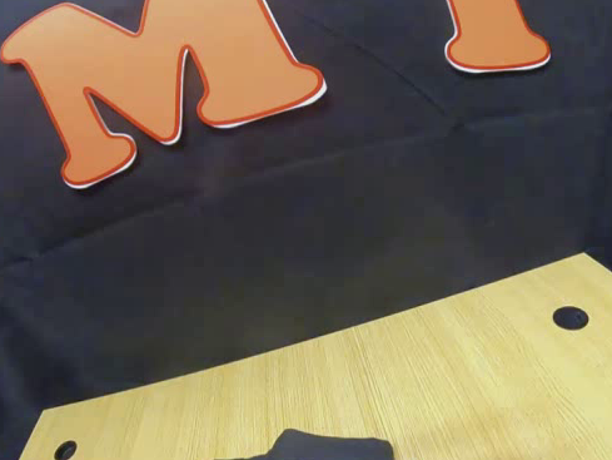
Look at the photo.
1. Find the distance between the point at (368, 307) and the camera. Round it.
Approximately 60 centimetres
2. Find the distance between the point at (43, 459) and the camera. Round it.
Approximately 50 centimetres
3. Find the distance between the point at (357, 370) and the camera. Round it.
Approximately 51 centimetres
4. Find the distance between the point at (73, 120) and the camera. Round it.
Approximately 45 centimetres
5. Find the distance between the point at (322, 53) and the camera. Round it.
Approximately 43 centimetres
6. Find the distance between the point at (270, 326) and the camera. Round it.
Approximately 61 centimetres
